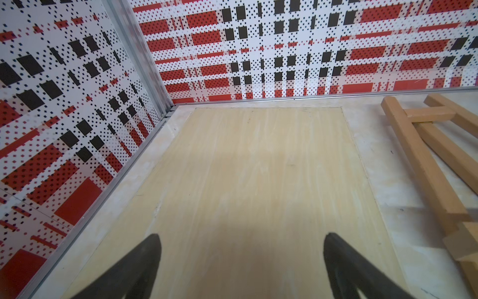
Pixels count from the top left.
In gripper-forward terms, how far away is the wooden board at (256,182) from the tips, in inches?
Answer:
4.8 inches.
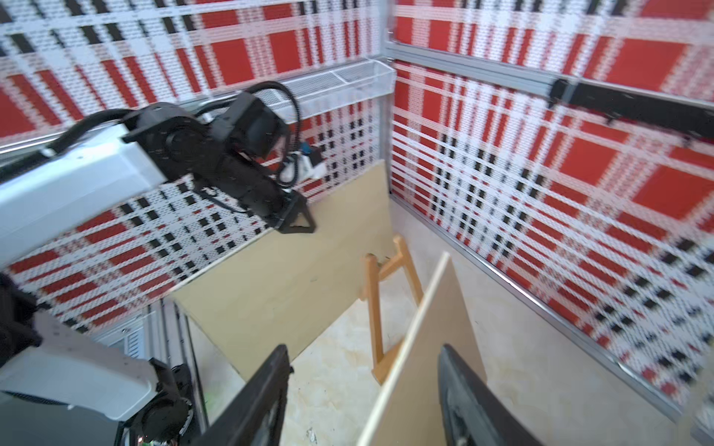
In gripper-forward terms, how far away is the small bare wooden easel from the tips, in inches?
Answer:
11.5 inches.
